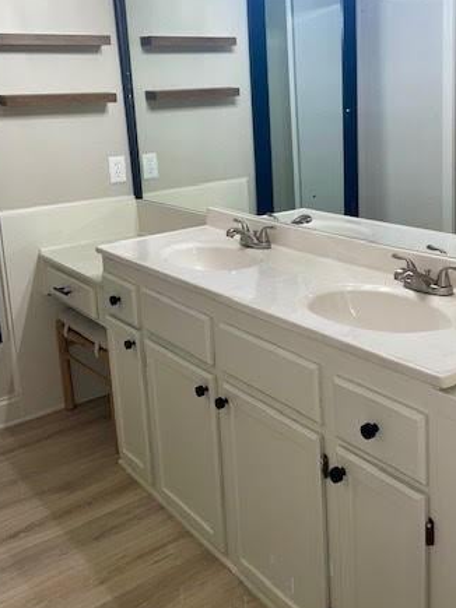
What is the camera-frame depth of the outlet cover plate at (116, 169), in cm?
299.0
